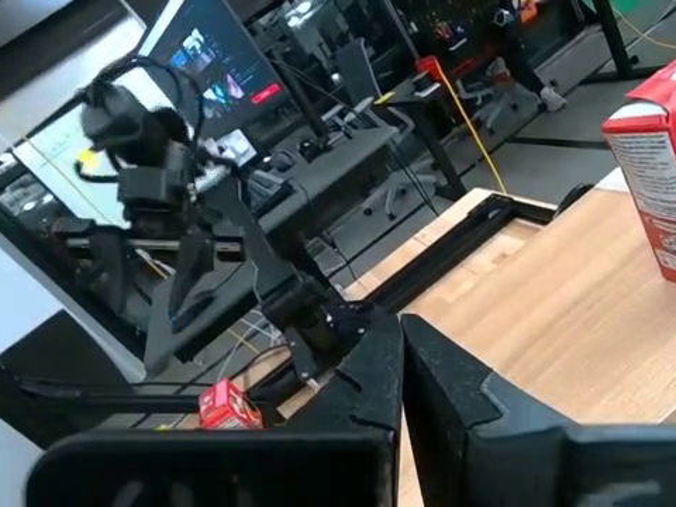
**What distance is the spot at (242,124) from the camera at?
(A) 1756 mm
(B) 1240 mm
(C) 618 mm
(D) 876 mm**
(B) 1240 mm

**the spot at (675,366) further from lens than the spot at (244,402)
(A) No
(B) Yes**
(A) No

**How far do you reckon the spot at (634,76) is from the spot at (14,420)?
(A) 1965 mm
(B) 6182 mm
(C) 3486 mm**
(C) 3486 mm

